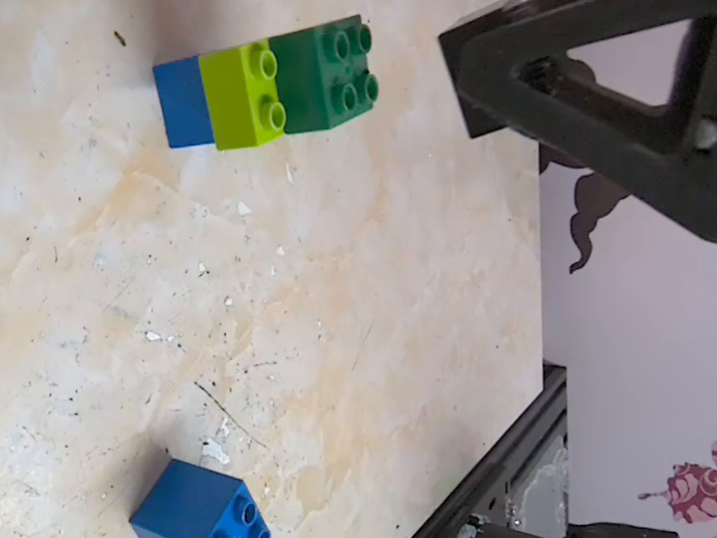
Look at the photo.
more remote of the spot at pixel column 654, row 467 and the spot at pixel column 100, row 329 ... The spot at pixel column 654, row 467
sensor-to-spot at pixel column 96, row 416 distance ... 0.23 meters
estimated depth of the spot at pixel column 3, row 512 ... 0.20 meters
the spot at pixel column 550, row 1 observed depth ... 0.22 meters
Euclidean distance the spot at pixel column 679, row 364 to the spot at pixel column 3, row 512 ... 0.72 meters
the spot at pixel column 679, row 364 observed depth ... 0.78 meters
